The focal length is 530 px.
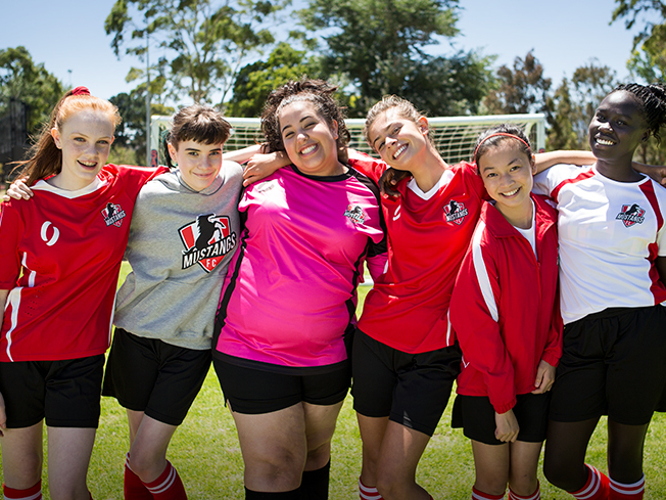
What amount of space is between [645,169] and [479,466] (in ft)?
5.99

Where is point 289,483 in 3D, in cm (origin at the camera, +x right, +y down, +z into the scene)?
(-21, 113, 260)

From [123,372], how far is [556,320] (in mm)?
2309

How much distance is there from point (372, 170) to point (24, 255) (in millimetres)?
1862

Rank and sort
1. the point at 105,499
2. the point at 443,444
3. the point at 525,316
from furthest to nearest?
the point at 443,444 > the point at 105,499 > the point at 525,316

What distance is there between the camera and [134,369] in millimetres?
2927

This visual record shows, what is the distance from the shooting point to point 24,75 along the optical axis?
54865mm

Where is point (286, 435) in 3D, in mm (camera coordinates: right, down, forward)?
(-226, 902, 2614)

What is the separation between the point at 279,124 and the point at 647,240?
1.97 meters

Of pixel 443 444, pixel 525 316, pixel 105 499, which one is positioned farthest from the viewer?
pixel 443 444

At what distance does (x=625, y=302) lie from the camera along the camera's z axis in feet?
8.34

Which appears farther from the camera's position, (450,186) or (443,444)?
(443,444)

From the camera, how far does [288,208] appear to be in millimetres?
2702

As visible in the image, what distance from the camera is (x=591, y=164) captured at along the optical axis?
2.84 metres

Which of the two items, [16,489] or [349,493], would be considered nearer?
[16,489]

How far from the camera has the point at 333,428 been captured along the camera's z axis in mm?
2894

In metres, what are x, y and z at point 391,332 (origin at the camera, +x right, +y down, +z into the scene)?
(0.29, 0.41, 2.64)

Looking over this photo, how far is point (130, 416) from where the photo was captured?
301 cm

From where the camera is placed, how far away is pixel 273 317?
2.60 metres

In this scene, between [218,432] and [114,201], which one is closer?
[114,201]

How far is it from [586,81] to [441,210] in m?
60.7

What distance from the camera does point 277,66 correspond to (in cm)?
2917

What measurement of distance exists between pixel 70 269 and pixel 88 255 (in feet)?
0.35
